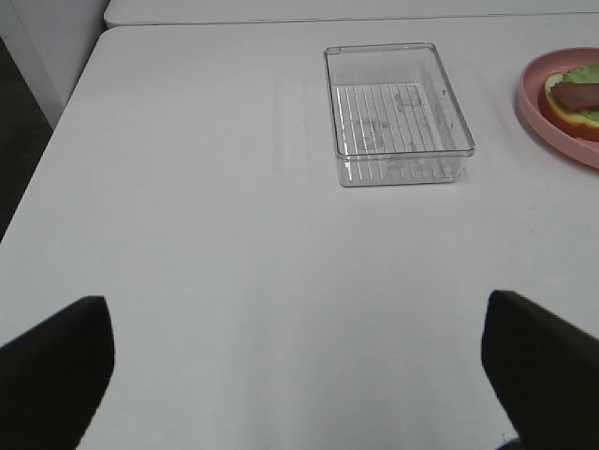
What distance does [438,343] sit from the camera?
369mm

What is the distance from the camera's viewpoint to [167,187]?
1.585 feet

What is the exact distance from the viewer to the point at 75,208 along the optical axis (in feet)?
1.531

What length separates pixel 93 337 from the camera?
109 millimetres

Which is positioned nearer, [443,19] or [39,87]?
[39,87]

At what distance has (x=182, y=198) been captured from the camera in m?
0.472

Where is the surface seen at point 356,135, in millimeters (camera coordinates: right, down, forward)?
(67, -79, 530)

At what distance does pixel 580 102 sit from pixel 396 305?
32.0 cm

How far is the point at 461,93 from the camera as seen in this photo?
0.575m

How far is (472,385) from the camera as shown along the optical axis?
1.142 feet

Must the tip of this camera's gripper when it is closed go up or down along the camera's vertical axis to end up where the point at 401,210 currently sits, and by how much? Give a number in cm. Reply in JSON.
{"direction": "up", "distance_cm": 2.6}

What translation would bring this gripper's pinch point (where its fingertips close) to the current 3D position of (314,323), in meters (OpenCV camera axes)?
(0.014, 0.067, 0.260)

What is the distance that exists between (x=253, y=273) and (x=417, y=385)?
163 millimetres

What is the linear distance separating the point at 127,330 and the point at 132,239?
3.68 inches

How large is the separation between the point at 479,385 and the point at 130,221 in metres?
0.339

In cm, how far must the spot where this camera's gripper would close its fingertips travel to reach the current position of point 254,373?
25.7

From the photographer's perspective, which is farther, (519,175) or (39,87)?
(39,87)

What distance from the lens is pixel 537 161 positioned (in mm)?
498

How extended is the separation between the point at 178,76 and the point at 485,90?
39.2cm

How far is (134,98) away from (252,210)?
0.241 m

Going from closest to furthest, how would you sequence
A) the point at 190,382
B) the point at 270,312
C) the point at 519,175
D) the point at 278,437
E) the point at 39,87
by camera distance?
the point at 278,437 → the point at 190,382 → the point at 270,312 → the point at 519,175 → the point at 39,87

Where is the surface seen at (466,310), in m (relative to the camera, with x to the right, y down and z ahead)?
(0.141, 0.088, 0.387)

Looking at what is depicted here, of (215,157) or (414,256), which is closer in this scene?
(414,256)

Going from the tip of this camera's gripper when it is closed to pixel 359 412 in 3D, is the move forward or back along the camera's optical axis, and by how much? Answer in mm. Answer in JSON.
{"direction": "forward", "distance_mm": 216}

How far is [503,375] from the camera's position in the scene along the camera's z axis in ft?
0.368

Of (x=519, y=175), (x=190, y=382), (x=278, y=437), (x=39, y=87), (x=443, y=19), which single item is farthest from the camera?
(x=443, y=19)

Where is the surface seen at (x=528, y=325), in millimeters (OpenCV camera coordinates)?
(50, 26, 101)
